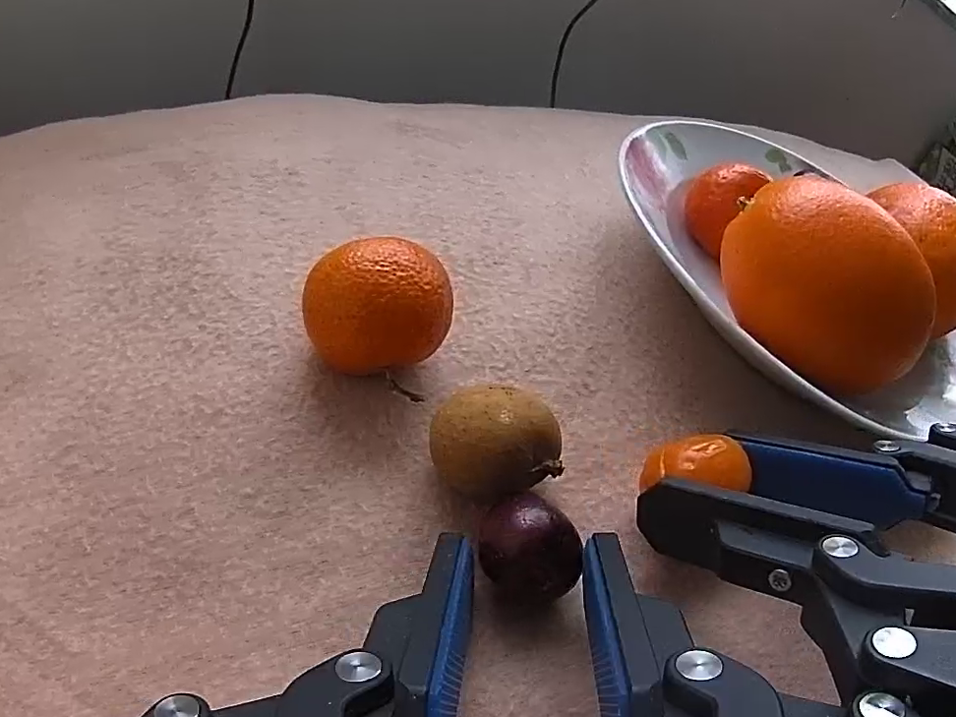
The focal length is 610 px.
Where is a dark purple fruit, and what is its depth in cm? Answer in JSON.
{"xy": [528, 547], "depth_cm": 11.7}
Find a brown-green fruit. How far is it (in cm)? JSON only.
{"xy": [494, 439], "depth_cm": 12.6}
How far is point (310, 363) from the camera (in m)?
0.15
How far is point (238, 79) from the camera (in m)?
0.32
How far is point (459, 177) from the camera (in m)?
0.22
